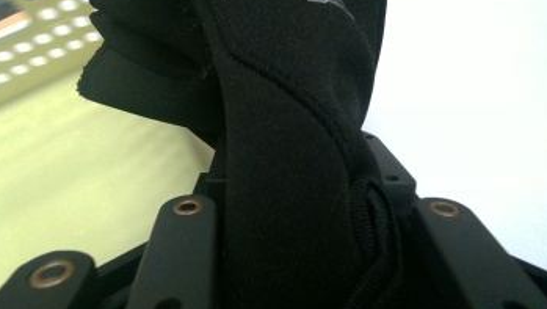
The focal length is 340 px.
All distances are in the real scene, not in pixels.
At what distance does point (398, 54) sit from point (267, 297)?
0.851 ft

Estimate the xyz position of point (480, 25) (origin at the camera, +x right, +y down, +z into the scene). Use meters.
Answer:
(0.173, -0.107, 0.285)

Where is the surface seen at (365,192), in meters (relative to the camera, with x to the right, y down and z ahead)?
(0.021, 0.009, 0.078)

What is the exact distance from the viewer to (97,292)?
0.064 m

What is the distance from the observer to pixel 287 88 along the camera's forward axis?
0.079 m

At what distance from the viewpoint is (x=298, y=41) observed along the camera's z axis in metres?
0.085

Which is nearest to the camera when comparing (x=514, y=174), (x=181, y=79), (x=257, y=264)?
(x=257, y=264)

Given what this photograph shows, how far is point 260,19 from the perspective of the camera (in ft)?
0.275

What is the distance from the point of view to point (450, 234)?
69mm

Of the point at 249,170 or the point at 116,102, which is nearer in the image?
the point at 249,170

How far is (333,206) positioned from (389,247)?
0.052 feet

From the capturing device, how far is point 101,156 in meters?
0.249

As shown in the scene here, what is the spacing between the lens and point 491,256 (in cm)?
6.2

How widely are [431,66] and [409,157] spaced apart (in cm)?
8.3

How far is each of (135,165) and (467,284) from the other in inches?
9.15

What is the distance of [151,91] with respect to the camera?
112 mm

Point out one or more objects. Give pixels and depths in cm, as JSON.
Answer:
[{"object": "black glove", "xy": [287, 157], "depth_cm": 7.4}, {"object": "basket", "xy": [13, 77], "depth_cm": 26.0}]

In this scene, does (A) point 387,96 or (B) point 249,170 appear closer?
(B) point 249,170
